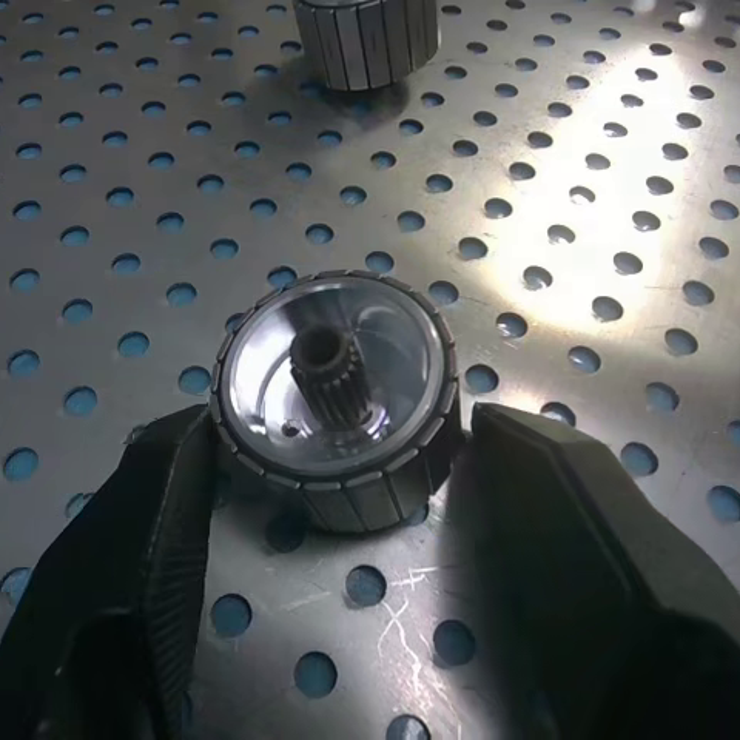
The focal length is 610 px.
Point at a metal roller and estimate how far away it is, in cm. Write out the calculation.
Pixel: (361, 45)
Edge pixels: (304, 45), (437, 45)
Apparent size = 437 - 304 = 133 px
True size ~ 3.4 cm
Depth = focal length * true size / apparent size = 610 * 3.4 / 133 = 15.6 cm
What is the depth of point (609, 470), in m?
0.078
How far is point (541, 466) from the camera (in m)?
0.083
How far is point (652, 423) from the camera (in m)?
0.108
